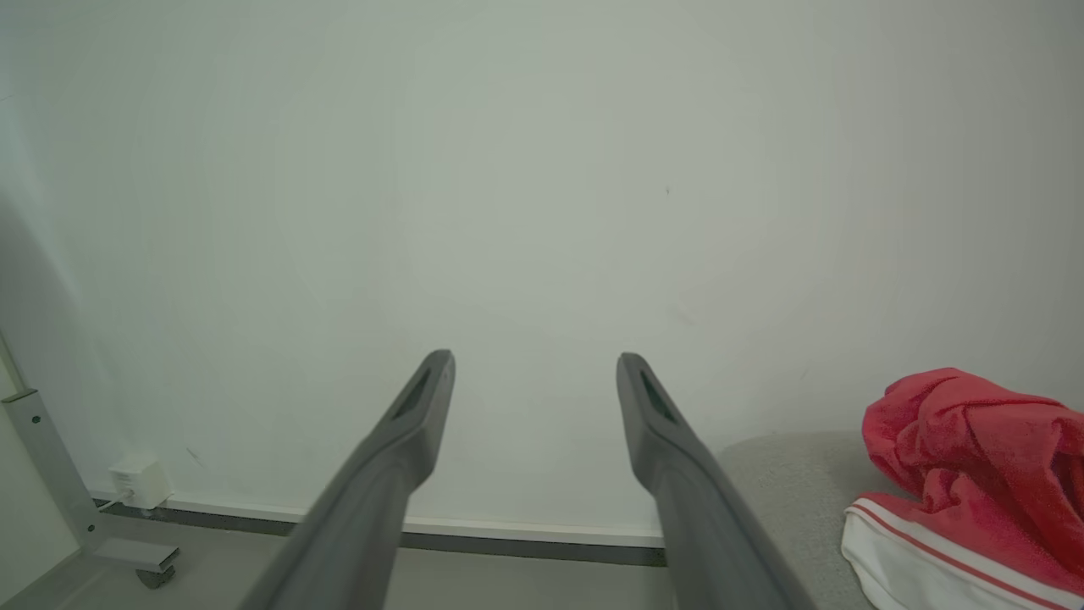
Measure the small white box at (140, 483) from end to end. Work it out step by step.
Real size ≈ 11.2 cm
Endpoints: (130, 456), (150, 508)
Size in the image = sqrt((150 - 130)^2 + (508 - 456)^2) = 56 px
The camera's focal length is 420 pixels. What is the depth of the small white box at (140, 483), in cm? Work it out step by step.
Distance from the camera = focal length * real size / size in the image = 420 * 11.2 / 56 = 84.0 cm
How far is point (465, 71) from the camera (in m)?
0.485
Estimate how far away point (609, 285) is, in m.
0.542
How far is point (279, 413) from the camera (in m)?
0.711
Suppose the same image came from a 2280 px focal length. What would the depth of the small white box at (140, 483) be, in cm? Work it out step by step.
Distance from the camera = focal length * real size / size in the image = 2280 * 11.2 / 56 = 456.0 cm
